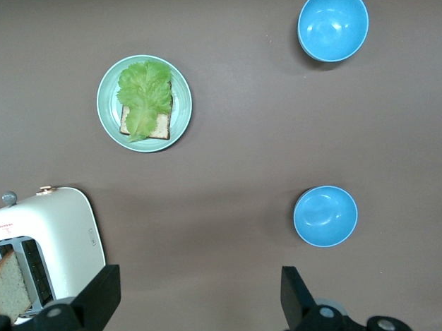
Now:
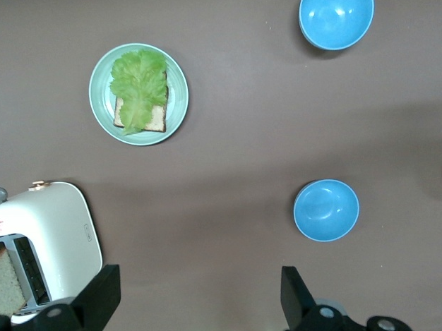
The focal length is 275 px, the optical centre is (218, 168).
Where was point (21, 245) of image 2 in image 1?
[28, 247]
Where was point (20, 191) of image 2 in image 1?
[28, 195]
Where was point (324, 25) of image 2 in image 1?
[322, 38]
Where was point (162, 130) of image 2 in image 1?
[166, 137]
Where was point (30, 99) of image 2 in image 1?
[39, 107]
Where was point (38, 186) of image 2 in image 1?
[45, 191]
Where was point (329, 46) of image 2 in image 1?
[326, 58]
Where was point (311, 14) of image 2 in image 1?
[309, 28]
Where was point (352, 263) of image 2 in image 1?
[352, 269]
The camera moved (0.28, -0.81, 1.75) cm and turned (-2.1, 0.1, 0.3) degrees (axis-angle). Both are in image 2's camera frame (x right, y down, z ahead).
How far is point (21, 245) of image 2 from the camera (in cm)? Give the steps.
Match in image 1: (28, 247)
Lens distortion: small
With the camera's turn undone = (28, 247) rotated by (2.1, -0.1, -0.3) degrees = (30, 237)
Parallax in x = 30 - 21 = 9 px, too small to triangulate
Depth by eye ≈ 47.7 cm
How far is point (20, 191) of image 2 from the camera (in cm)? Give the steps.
Match in image 1: (28, 195)
Lens distortion: small
With the camera's turn undone = (28, 195) rotated by (2.1, -0.1, -0.3) degrees = (28, 186)
Parallax in x = 28 - 20 = 8 px, too small to triangulate
Depth by eye ≈ 60.2 cm
